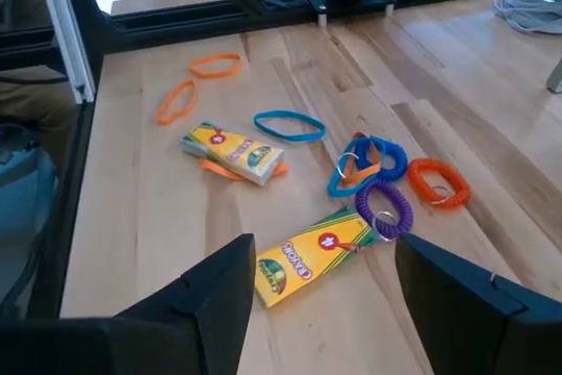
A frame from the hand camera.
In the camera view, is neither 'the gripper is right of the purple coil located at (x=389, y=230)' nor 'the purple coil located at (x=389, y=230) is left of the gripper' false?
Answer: no
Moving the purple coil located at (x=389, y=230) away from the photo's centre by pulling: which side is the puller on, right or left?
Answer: right
